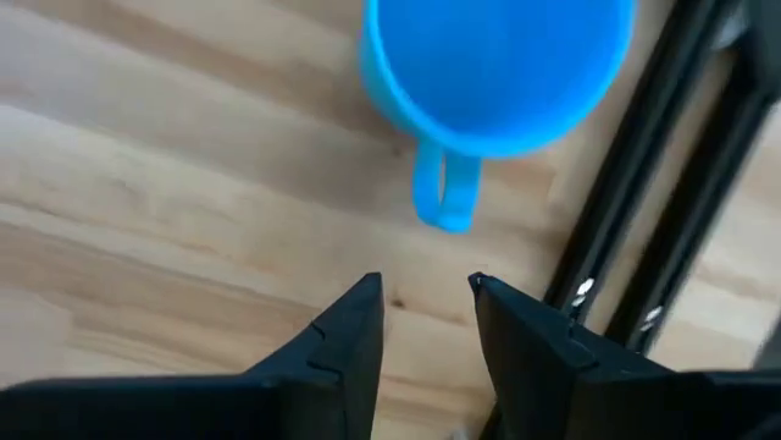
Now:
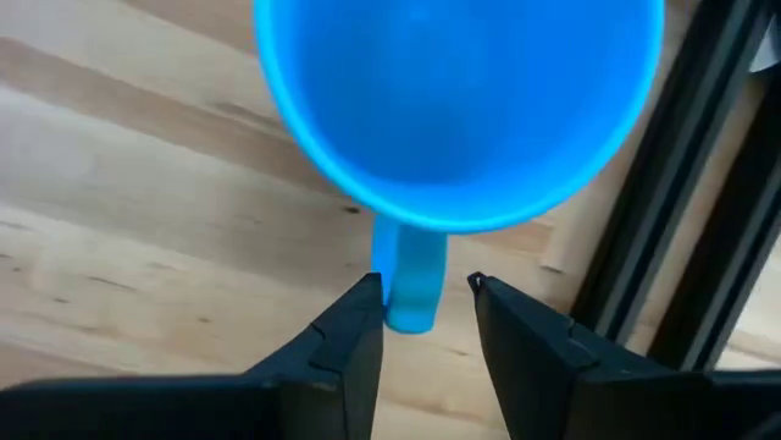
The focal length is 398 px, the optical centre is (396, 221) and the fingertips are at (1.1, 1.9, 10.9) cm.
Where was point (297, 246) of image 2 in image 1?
[352, 182]
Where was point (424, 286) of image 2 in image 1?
[461, 200]
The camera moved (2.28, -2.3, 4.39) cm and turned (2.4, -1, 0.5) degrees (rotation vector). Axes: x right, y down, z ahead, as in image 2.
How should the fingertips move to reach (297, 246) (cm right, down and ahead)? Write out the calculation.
Match in image 1: (352, 182)
Lens distortion: small
Without the rotation = (352, 182) rotated by (-2.4, 1, -0.5) degrees = (359, 199)
Shift in x = 359 - 297 = 62 px
Pixels from centre = 359 - 396 = -37 px
Depth = (focal length · move right - pixels from centre · move ahead) / shift = (398 · 2.28 - (-37) · 4.39) / 62 = (907.44 - (-162.43)) / 62 = 1069.87 / 62 = 17.3 cm
Right of the camera = (x - centre x) · depth / focal length = (297 - 396) · 17.3 / 398 = -4.3 cm
Down from the camera = (y - centre y) · depth / focal length = (246 - 221) · 17.3 / 398 = 1.1 cm
Offset = (right, down, depth) - fingertips = (-4.3, 1.1, 17.3) - (1.1, 1.9, 10.9) = (-5.4, -0.8, 6.4) cm
Between the fingers? no
